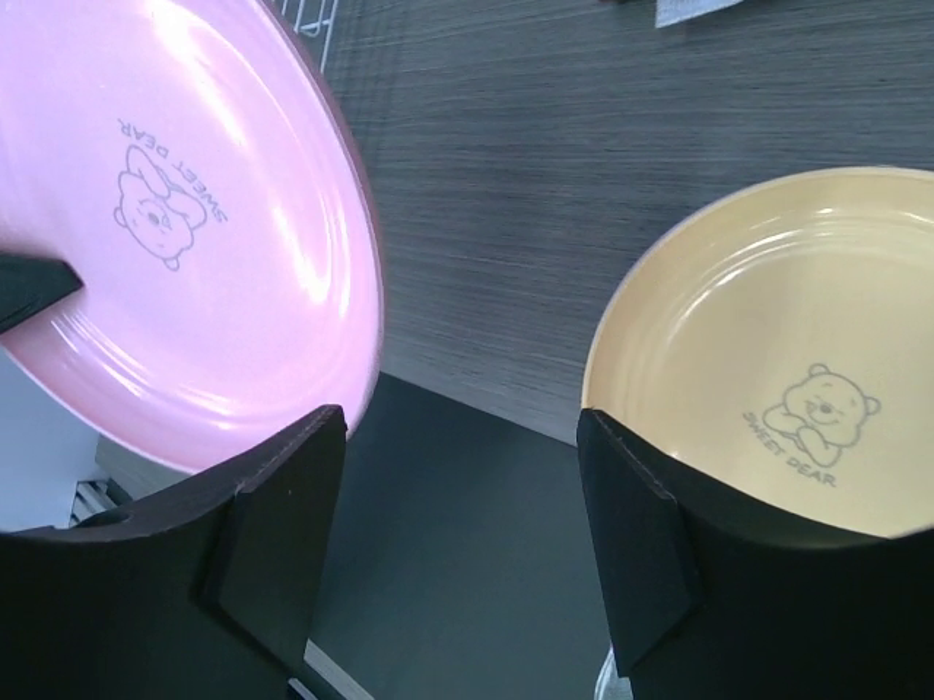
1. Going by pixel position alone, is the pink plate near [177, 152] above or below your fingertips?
above
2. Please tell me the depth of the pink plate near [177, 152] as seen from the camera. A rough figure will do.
about 7 inches
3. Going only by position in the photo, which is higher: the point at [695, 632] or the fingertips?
the fingertips
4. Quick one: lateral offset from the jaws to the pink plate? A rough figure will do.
left by 3 inches
